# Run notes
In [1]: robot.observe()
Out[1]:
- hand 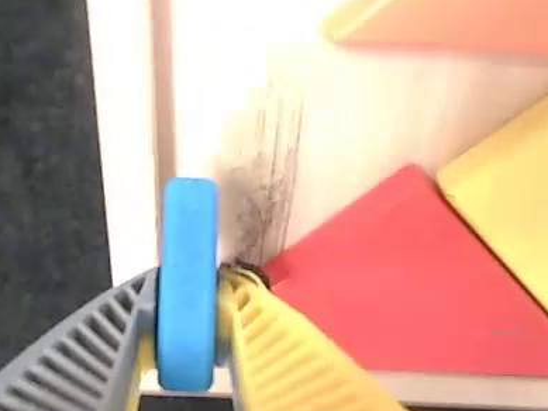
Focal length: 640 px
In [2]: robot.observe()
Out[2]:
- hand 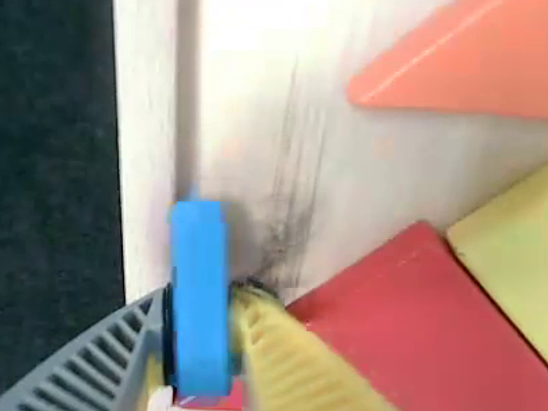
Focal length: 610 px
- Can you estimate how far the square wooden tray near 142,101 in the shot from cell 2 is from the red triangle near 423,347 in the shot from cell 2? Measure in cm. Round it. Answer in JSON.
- {"answer_cm": 8}
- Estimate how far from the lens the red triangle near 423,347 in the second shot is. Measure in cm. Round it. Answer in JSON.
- {"answer_cm": 13}
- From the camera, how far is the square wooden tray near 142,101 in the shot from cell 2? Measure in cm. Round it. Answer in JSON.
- {"answer_cm": 10}
